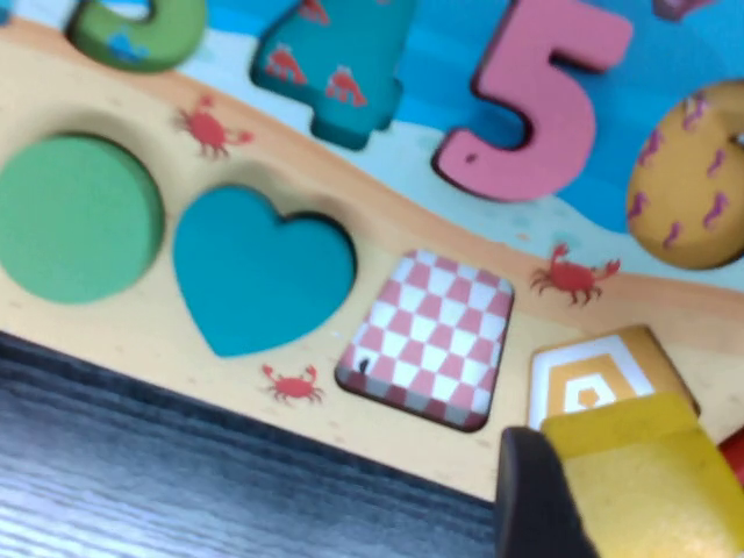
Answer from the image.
is the teal heart thinner than 2 in across yes
With the gripper opened to 0.5 in, will the checkered square fit between the fingers? no
